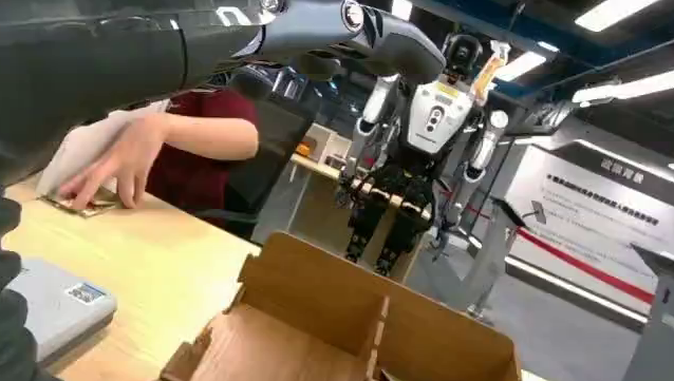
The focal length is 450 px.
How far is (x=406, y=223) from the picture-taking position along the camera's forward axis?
7.251 feet

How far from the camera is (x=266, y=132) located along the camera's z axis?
1.14 metres

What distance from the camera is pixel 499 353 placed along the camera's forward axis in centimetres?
31.8

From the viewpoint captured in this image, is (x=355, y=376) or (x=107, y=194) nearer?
(x=355, y=376)

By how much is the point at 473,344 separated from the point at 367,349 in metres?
0.08

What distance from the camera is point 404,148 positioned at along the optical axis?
2133 millimetres

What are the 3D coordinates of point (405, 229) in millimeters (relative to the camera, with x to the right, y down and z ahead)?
(330, 189, 2214)

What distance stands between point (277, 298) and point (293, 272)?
23 millimetres

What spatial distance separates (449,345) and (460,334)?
0.037 feet

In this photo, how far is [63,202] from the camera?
552mm

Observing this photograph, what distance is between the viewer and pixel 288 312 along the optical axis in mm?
326

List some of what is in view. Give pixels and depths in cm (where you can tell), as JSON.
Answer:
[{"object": "sensor", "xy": [62, 303]}, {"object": "box", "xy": [340, 339], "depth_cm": 32.6}]

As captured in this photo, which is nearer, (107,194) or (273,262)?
(273,262)

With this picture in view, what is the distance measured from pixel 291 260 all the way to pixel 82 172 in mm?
399

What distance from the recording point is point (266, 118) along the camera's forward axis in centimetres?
113.7

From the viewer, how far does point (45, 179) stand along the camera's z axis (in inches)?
21.41

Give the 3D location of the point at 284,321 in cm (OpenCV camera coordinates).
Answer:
(-3.8, 9.4, 32.7)
